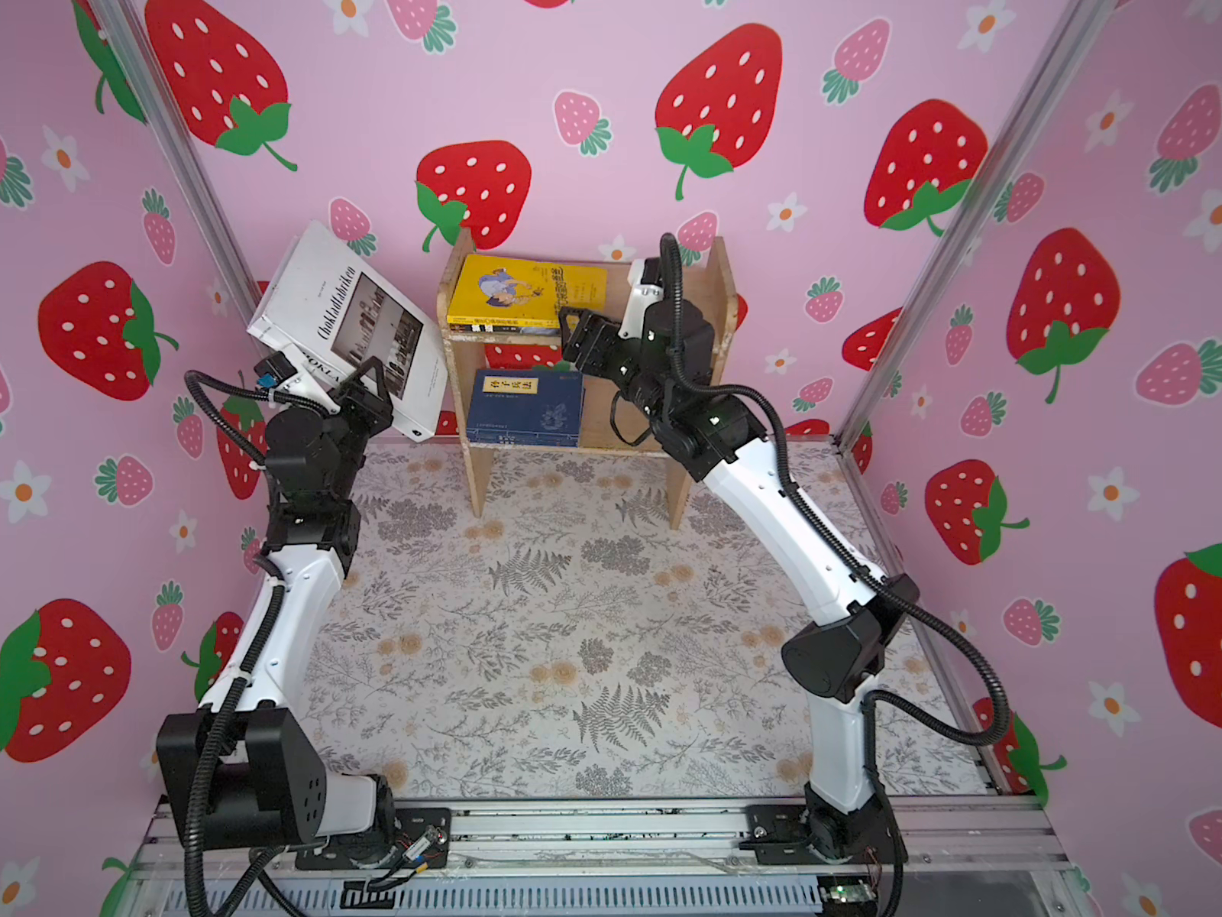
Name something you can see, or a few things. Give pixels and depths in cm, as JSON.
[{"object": "blue book", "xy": [506, 408], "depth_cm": 93.1}]
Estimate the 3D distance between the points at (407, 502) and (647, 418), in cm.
67.8
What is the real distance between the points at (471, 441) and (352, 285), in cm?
30.6
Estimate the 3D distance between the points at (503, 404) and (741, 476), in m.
0.495
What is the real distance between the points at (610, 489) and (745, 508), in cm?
61.5
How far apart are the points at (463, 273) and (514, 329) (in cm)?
13.0
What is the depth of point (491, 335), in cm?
77.5
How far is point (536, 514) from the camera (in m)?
1.115
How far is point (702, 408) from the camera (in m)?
0.563
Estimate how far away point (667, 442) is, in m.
0.560
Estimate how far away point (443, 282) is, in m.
0.769
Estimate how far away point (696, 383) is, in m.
0.563
